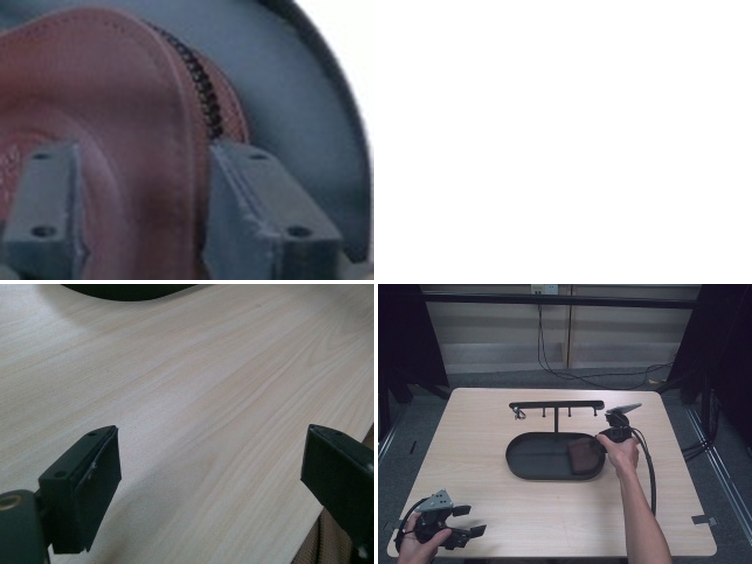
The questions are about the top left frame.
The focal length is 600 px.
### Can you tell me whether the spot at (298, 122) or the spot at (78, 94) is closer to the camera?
the spot at (78, 94)

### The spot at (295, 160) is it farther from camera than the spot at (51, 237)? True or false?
true

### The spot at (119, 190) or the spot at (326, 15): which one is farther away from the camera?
the spot at (326, 15)

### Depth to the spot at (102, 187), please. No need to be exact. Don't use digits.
twelve centimetres

